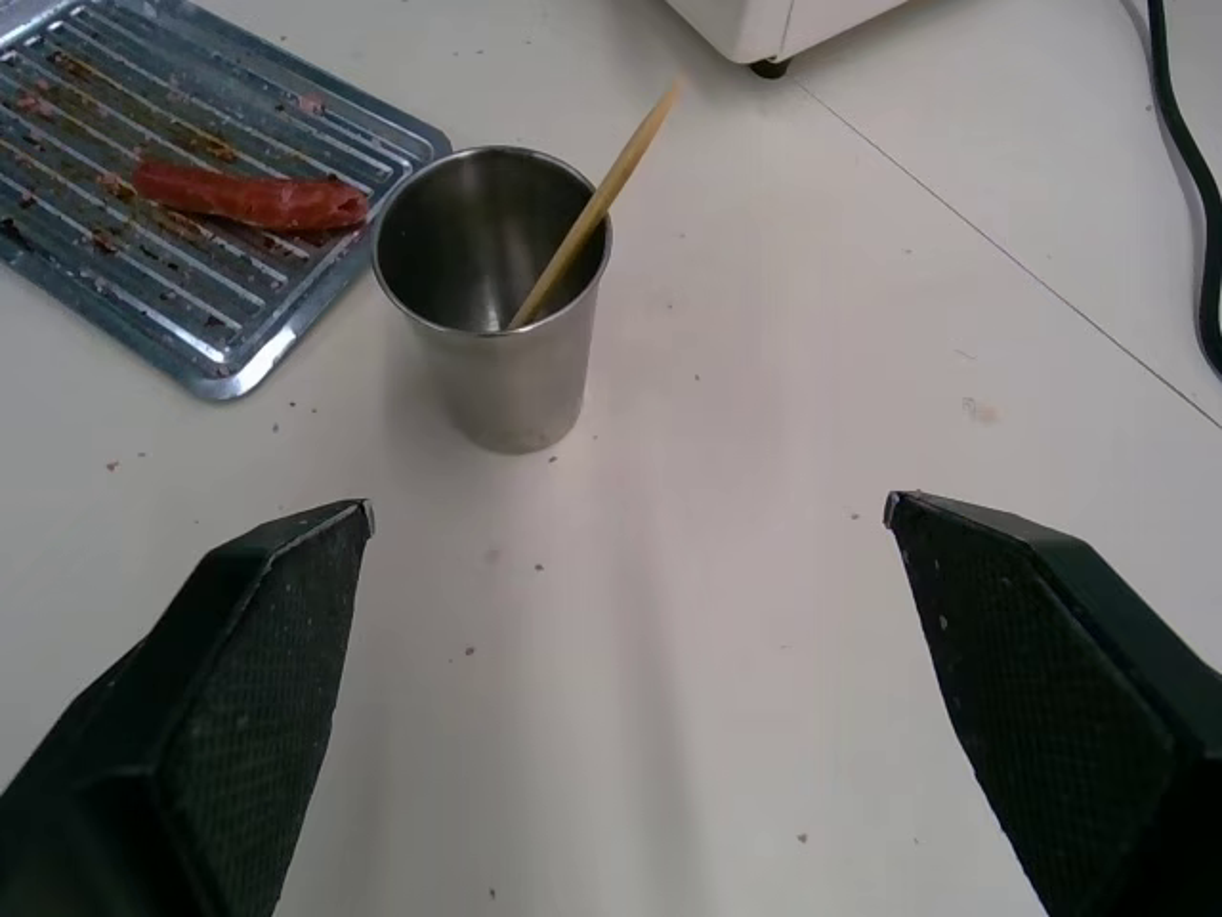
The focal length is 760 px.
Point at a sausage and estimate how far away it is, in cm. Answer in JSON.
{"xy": [302, 205], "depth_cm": 30.4}
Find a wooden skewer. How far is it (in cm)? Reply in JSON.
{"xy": [652, 125], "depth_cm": 23.6}
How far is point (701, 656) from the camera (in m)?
0.246
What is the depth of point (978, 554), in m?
0.081
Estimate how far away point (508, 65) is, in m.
0.380
